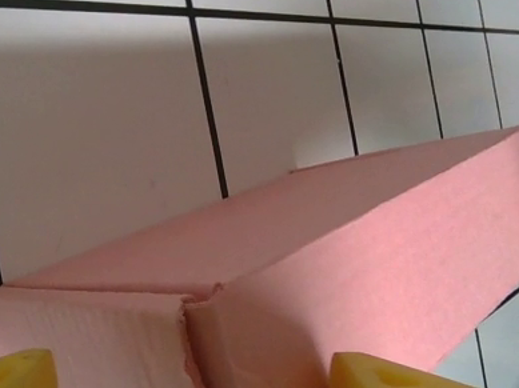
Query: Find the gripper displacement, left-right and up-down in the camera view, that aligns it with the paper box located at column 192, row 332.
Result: 0.0cm right, then 1.7cm up
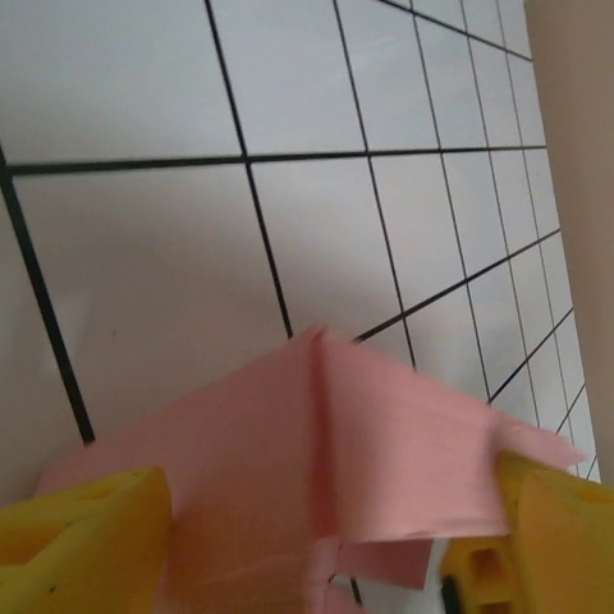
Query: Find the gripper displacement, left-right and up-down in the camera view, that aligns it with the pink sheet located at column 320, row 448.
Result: 0.4cm left, then 0.9cm up
